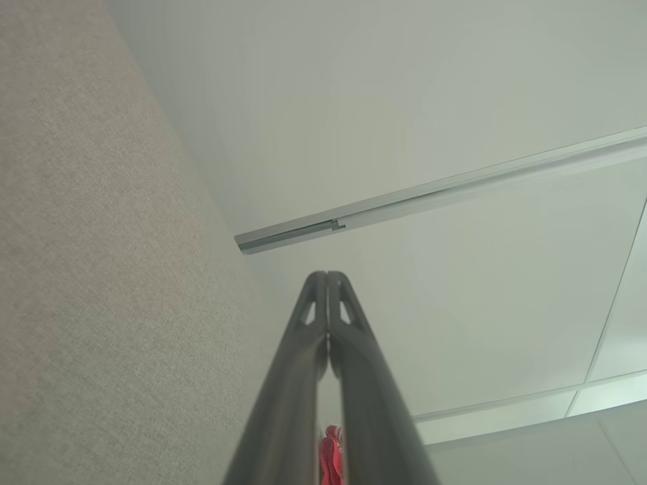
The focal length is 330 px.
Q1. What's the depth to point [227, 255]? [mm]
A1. About 395 mm

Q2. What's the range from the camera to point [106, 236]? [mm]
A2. About 217 mm

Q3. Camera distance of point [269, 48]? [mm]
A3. About 494 mm

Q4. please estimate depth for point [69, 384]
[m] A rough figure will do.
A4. About 0.17 m

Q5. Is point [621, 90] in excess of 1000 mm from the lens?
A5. No

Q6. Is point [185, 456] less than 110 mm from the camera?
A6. No

